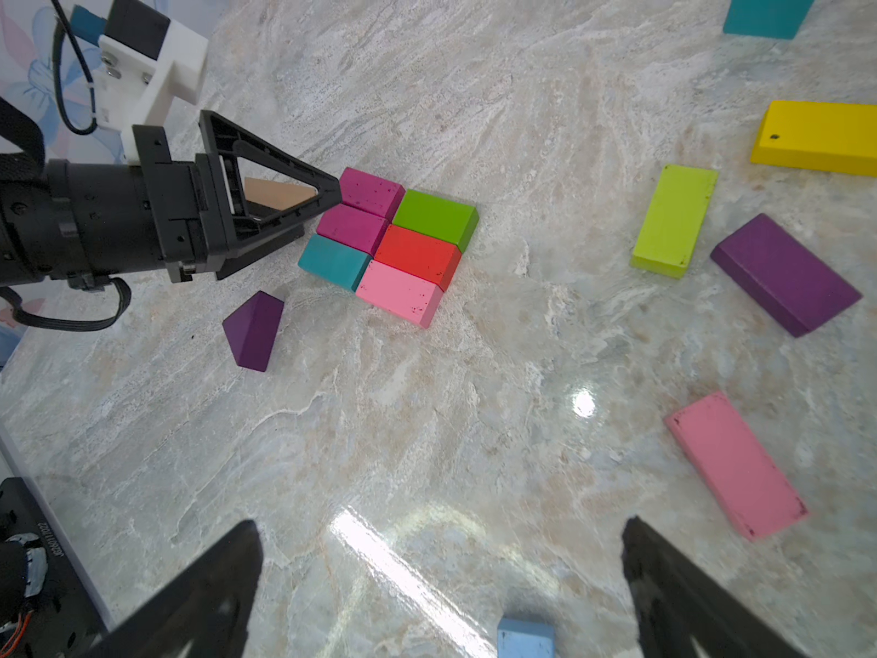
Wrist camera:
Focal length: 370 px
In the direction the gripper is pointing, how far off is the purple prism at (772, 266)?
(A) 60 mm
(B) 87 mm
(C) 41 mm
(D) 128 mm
(D)
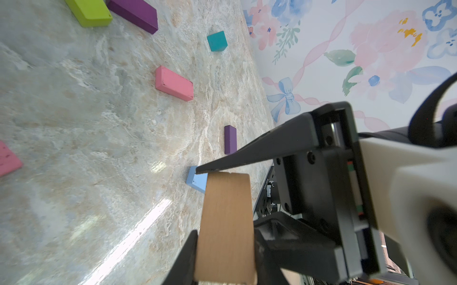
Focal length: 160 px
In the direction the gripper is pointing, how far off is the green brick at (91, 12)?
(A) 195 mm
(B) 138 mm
(B)
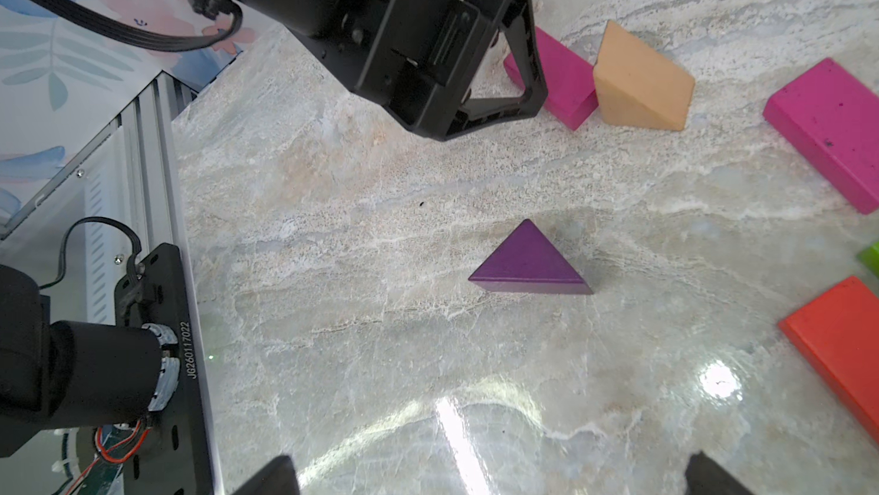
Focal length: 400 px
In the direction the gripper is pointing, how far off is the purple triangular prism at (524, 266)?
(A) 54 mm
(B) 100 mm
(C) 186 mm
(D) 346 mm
(B)
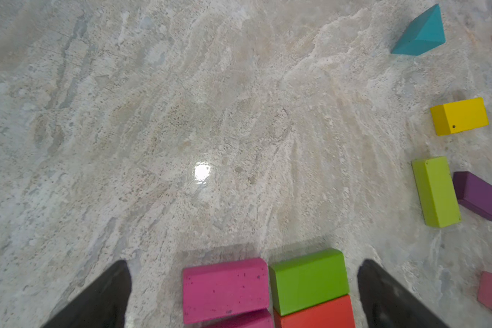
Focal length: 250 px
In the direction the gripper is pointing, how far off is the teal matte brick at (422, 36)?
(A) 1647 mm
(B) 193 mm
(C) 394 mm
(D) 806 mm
(B)
